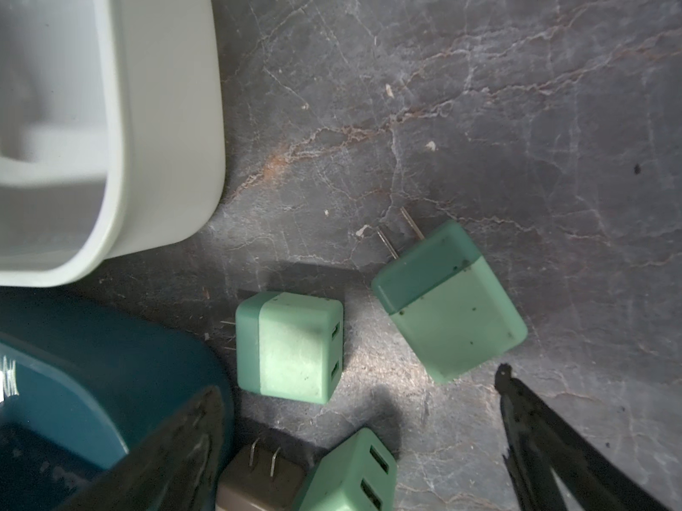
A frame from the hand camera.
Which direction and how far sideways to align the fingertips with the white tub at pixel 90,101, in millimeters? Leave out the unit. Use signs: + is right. -166
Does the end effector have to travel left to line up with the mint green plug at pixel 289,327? yes
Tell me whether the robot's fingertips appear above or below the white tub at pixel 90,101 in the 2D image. below
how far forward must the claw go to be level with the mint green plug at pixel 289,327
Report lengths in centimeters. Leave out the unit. 3.5
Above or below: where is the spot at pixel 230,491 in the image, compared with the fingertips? below
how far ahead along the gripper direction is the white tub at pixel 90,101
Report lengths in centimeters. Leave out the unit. 13.0
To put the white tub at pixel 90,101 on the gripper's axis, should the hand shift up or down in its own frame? up
